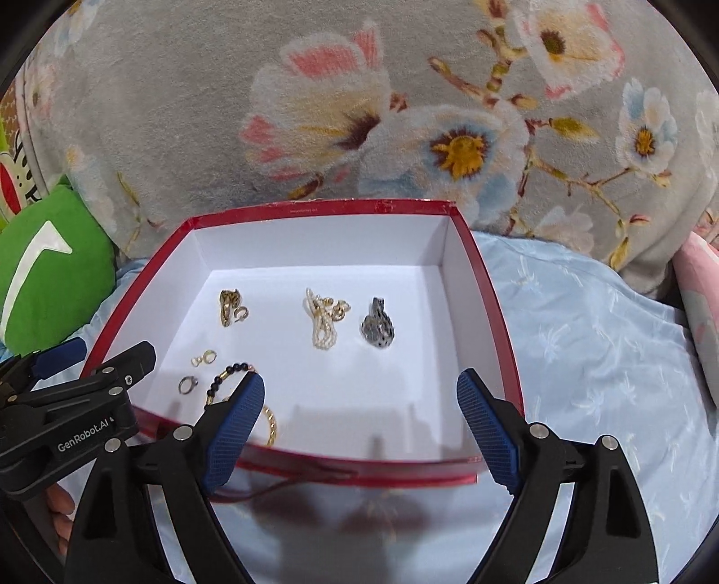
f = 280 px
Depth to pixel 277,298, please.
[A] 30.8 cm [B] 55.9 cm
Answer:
A
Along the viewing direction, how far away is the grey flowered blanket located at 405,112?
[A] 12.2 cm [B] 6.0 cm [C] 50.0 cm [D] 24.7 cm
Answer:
D
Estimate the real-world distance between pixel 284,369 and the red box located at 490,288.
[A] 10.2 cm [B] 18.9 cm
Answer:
B
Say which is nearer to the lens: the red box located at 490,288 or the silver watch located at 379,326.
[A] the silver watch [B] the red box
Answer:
B
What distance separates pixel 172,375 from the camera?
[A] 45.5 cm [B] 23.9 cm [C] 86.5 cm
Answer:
B
